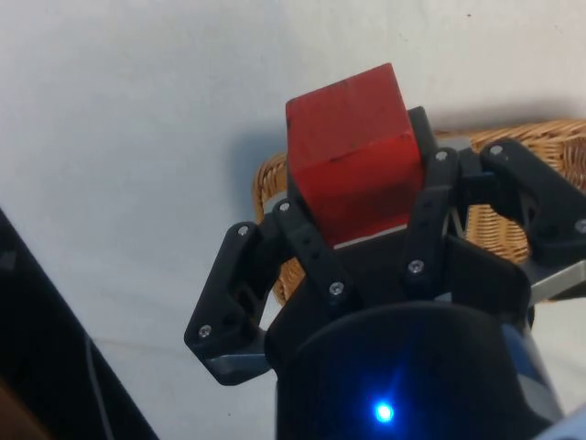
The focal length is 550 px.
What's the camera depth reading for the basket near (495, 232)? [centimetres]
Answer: 54.2 centimeters
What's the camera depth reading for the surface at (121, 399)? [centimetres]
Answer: 78.5 centimeters
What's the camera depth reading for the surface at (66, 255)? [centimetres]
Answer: 58.9 centimeters
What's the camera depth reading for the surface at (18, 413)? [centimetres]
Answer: 86.0 centimeters
